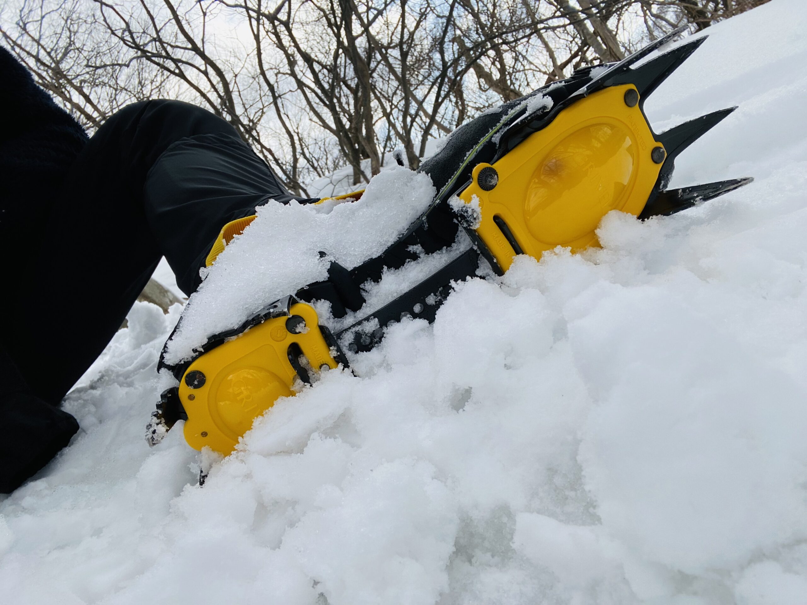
Straight-line distance, the spot at x=504, y=267 to the front point spike at x=688, y=197: 3.7 in.
From where the picture was taken, the mountaineering boot is about 9.7 in away.
The camera is separated from the front point spike at x=688, y=197 by 10.0 in.
Taking depth into account, the spot at x=445, y=237 and the mountaineering boot at x=478, y=193 are 1.1 in apart.
Depth comparison of the yellow anti-balling plate at x=569, y=178 and the spot at x=765, y=266: the farther is the yellow anti-balling plate at x=569, y=178.
Relative to the camera, the spot at x=504, y=267 sits at a depth of 9.9 in.
